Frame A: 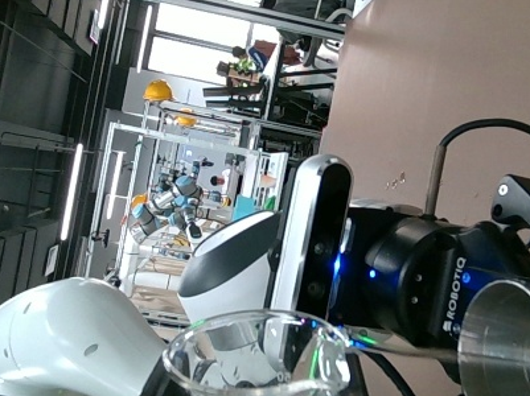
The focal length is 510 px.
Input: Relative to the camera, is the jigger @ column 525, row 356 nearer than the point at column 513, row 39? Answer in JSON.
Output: {"answer": true}
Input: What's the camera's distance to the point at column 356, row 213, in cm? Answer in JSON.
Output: {"answer_cm": 31.1}
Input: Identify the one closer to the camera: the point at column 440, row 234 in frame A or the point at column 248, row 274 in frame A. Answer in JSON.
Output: {"answer": "point at column 440, row 234 in frame A"}
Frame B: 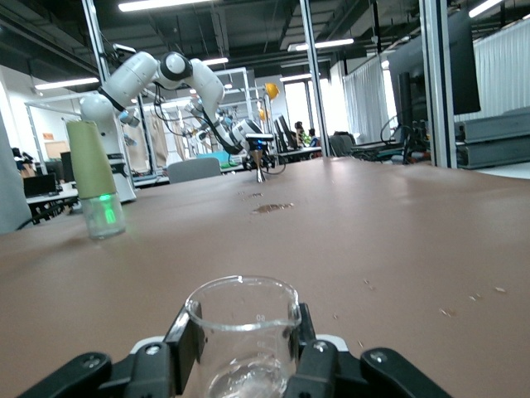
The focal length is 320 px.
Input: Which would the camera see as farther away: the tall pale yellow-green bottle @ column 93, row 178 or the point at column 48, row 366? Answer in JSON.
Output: {"answer": "tall pale yellow-green bottle @ column 93, row 178"}
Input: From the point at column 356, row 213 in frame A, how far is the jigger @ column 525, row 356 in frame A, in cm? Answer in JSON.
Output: {"answer_cm": 15.7}
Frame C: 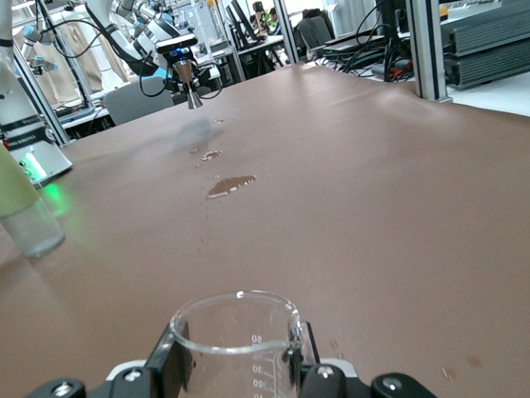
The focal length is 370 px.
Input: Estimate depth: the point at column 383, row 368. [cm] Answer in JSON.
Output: {"answer_cm": 25.3}
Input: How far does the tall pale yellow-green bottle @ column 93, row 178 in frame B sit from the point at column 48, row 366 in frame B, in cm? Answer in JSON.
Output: {"answer_cm": 46.0}
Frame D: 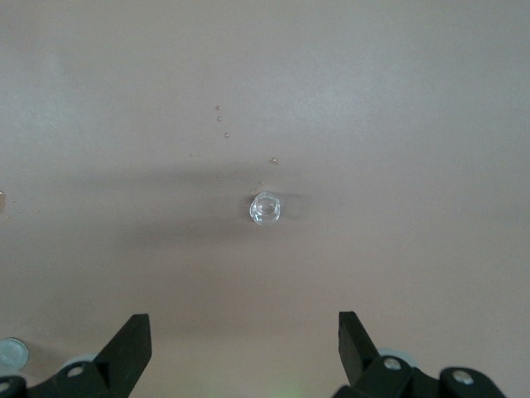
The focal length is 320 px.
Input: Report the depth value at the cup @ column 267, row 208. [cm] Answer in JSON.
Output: {"answer_cm": 59.6}
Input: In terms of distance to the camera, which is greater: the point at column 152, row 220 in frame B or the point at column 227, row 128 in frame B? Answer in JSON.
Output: {"answer": "point at column 227, row 128 in frame B"}
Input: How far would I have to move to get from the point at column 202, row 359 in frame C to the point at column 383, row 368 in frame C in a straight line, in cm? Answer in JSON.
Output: {"answer_cm": 17.4}
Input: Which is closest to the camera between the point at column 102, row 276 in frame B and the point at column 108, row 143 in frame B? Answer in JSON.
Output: {"answer": "point at column 102, row 276 in frame B"}
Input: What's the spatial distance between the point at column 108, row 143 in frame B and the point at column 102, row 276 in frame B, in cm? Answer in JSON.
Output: {"answer_cm": 86.4}
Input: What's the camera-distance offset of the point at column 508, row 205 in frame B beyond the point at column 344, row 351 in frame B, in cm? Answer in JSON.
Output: {"answer_cm": 28.9}
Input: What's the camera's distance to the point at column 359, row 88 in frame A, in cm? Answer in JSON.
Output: {"answer_cm": 122.6}
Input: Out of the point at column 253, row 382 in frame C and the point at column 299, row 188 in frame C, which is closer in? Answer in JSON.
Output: {"answer": "point at column 253, row 382 in frame C"}
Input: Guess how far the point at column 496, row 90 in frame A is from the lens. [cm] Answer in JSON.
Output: {"answer_cm": 58.4}
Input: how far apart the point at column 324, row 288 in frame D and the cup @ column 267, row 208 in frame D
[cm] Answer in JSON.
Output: {"answer_cm": 19.6}
